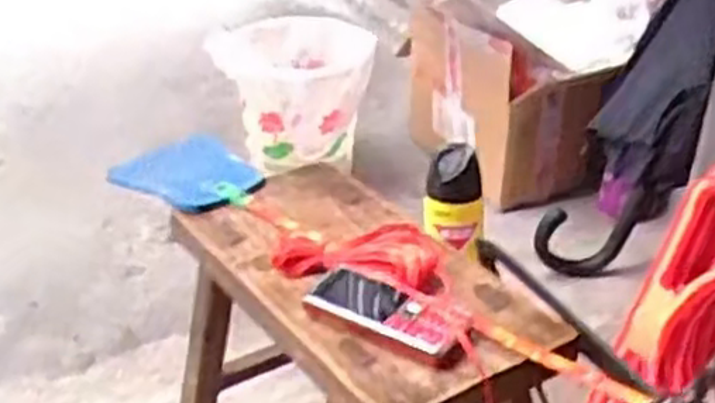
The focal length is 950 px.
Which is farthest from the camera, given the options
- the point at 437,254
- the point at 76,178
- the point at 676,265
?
the point at 76,178

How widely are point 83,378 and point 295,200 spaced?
0.444m

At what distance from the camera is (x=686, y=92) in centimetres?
104.9

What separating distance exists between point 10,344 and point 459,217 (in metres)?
0.588

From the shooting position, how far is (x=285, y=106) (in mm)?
1413

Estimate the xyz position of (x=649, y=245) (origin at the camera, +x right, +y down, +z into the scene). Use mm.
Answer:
(384, 59, 1262)

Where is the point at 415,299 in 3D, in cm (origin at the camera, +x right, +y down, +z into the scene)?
(4.4, 7.4, 71.9)

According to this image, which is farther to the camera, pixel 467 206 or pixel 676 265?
pixel 467 206

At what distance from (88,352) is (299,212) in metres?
0.461

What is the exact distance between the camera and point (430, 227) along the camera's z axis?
1.045 metres

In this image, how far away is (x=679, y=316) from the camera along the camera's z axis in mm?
911

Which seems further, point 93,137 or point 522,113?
point 93,137

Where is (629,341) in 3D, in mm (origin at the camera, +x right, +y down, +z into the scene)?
(271, 140, 952)

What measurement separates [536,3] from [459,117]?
20.0 cm

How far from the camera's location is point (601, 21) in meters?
1.282

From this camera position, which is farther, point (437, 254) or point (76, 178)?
point (76, 178)

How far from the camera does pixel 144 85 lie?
67.24 inches

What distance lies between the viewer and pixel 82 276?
1345 millimetres

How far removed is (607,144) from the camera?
1.191 metres

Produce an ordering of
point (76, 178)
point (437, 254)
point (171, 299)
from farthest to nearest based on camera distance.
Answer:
1. point (76, 178)
2. point (171, 299)
3. point (437, 254)

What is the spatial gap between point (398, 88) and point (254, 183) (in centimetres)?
72.1

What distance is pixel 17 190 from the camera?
1516 mm

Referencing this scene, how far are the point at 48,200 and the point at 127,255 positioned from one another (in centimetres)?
20.4
